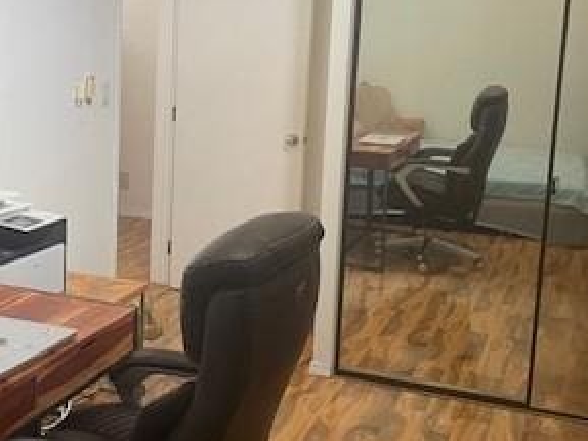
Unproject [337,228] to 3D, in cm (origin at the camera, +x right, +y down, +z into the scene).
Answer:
(18, 3, 423)

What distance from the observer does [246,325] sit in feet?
5.71

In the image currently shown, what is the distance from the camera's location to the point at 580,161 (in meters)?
3.92

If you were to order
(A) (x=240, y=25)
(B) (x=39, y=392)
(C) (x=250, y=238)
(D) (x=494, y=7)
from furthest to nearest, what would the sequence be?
1. (A) (x=240, y=25)
2. (D) (x=494, y=7)
3. (B) (x=39, y=392)
4. (C) (x=250, y=238)

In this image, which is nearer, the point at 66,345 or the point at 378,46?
the point at 66,345

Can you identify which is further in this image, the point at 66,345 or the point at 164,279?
the point at 164,279

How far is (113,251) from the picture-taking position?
471 centimetres

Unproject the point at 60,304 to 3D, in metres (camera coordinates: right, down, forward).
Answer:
(-0.64, 0.23, 2.61)

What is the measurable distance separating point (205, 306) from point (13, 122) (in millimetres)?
2199

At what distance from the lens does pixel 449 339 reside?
4.34m

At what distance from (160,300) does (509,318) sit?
6.31 ft

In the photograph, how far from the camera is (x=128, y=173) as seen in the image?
23.5 feet

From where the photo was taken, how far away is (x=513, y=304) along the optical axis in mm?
4185

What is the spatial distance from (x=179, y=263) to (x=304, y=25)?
4.93 feet

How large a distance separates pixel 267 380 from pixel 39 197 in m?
2.32

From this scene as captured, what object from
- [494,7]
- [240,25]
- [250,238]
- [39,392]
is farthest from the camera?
[240,25]

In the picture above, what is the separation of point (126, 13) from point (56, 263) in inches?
161

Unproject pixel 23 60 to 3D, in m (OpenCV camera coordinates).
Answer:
(-1.05, -0.62, 3.69)

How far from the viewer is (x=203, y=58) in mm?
5240

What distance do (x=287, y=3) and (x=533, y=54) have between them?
156 centimetres

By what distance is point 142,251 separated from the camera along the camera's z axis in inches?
245

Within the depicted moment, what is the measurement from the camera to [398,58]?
161 inches
